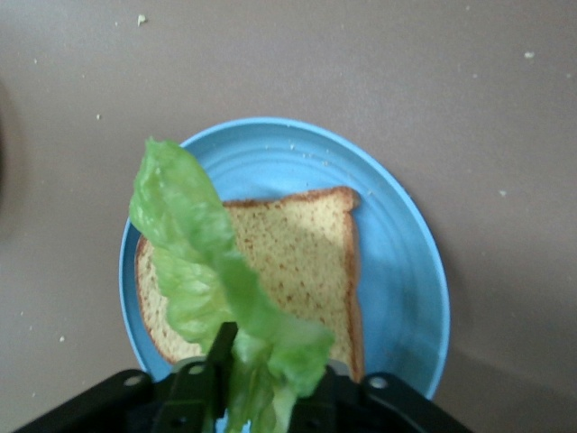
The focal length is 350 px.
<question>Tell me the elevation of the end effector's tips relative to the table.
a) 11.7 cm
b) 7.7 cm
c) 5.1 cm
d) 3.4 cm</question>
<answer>c)</answer>
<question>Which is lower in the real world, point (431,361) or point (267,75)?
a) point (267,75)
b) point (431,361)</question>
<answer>a)</answer>
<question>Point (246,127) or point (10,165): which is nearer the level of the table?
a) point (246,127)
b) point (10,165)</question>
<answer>b)</answer>
